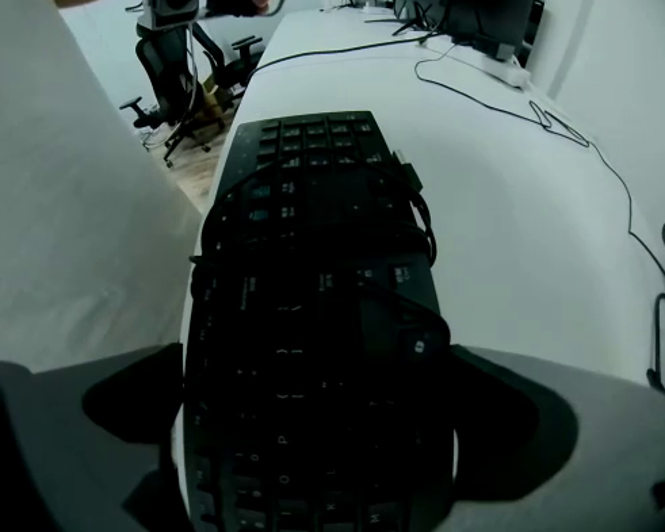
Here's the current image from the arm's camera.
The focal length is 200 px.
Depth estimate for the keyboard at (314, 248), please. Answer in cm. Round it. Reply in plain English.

Along the camera's viewing axis, the keyboard at (314, 248) is 11 cm out.

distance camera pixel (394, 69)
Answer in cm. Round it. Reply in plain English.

The distance between the lens and pixel (394, 69) is 25 cm.

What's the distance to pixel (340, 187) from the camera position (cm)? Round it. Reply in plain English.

Pixel (340, 187) sits 12 cm from the camera.

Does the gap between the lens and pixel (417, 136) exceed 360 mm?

No.

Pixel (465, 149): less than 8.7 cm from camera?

No.

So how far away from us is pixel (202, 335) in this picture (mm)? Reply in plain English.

In this image, the depth of pixel (202, 335) is roughly 94 mm.

